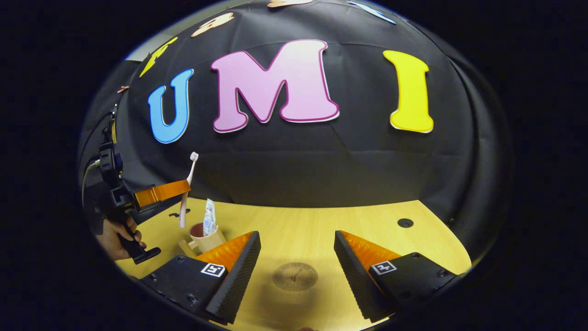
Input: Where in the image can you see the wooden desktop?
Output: [299, 225]
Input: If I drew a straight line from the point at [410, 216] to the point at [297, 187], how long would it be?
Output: 15.7 inches
